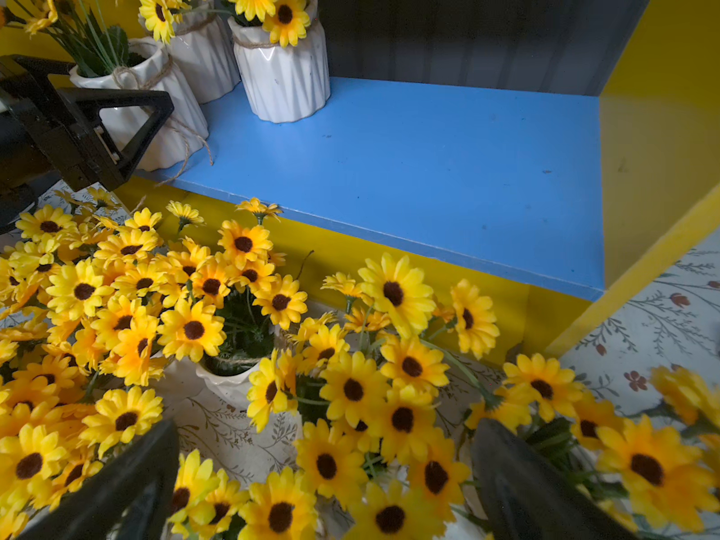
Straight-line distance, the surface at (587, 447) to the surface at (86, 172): 362 millimetres.
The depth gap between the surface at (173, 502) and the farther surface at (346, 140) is 208 millimetres.
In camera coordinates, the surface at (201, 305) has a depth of 169 millimetres.
